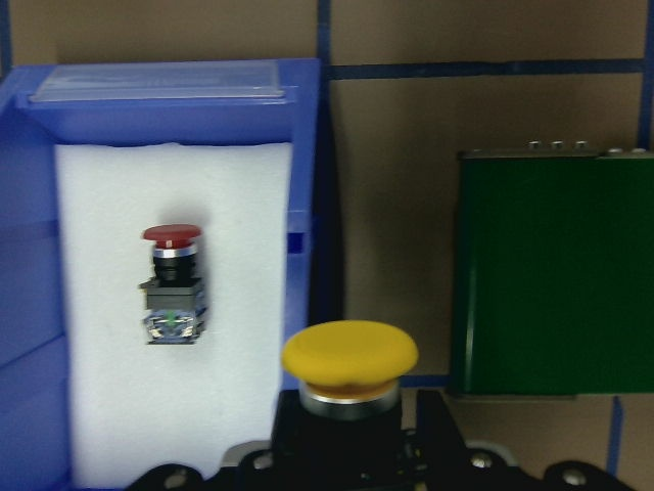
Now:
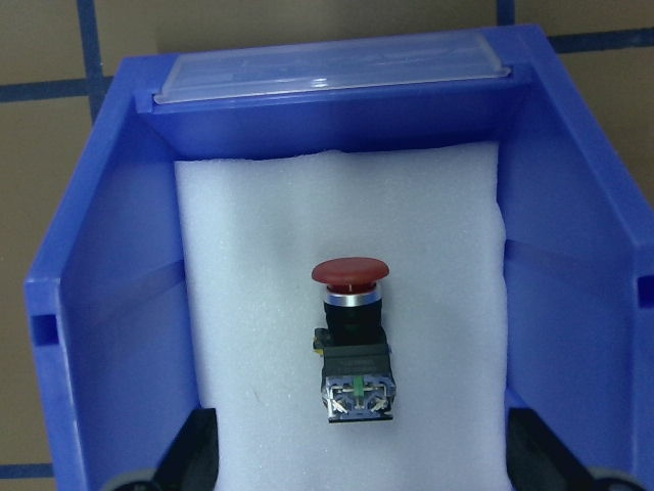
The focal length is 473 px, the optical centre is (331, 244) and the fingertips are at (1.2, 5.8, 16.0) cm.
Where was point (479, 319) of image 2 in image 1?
[274, 268]
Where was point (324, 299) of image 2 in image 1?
[152, 252]
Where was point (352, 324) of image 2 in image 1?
[169, 271]
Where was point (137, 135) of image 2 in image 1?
[17, 124]
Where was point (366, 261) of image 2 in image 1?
[183, 226]
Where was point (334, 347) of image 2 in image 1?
[155, 288]
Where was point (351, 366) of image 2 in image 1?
[164, 303]
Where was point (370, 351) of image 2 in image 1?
[179, 292]
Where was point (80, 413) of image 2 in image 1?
out of view
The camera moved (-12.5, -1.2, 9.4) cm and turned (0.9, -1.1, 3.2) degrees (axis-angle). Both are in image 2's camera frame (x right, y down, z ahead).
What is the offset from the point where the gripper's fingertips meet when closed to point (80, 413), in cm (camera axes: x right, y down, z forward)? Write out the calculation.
Match in image 1: out of view, so can't triangulate
Depth ≈ 16.8 cm
Right of the camera = (x - centre x) × depth / focal length = (80 - 331) × 16.8 / 473 = -8.9 cm
Down from the camera = (y - centre y) × depth / focal length = (413 - 244) × 16.8 / 473 = 6.0 cm
Offset = (right, down, depth) - fingertips = (-8.9, 6.0, 16.8) - (1.2, 5.8, 16.0) = (-10.1, 0.2, 0.8) cm
Would the fingertips close on that exact spot? no
